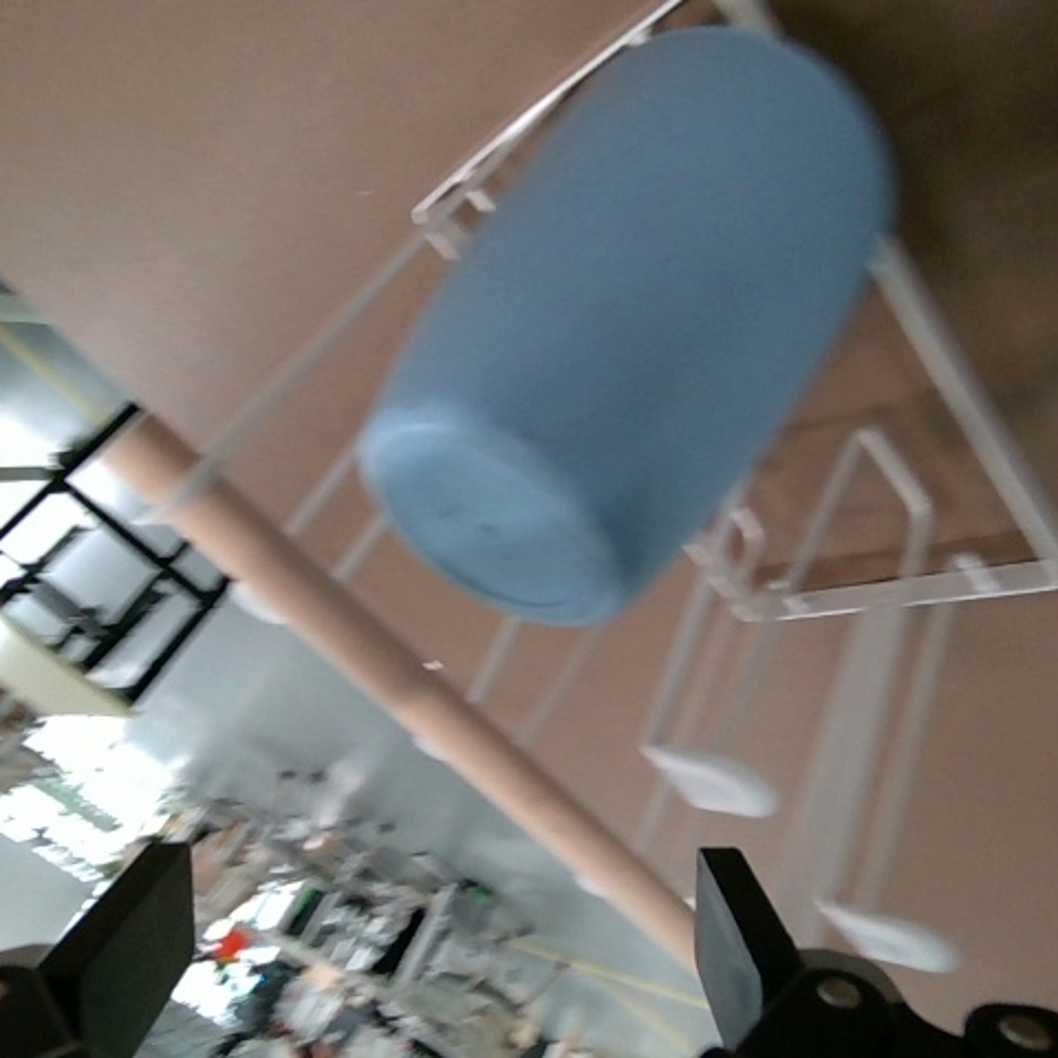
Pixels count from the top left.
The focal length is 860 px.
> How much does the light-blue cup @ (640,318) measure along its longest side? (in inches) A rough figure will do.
5 inches.
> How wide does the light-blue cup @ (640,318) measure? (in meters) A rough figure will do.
0.08 meters.
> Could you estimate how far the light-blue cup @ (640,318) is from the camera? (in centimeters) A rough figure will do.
16 centimeters.
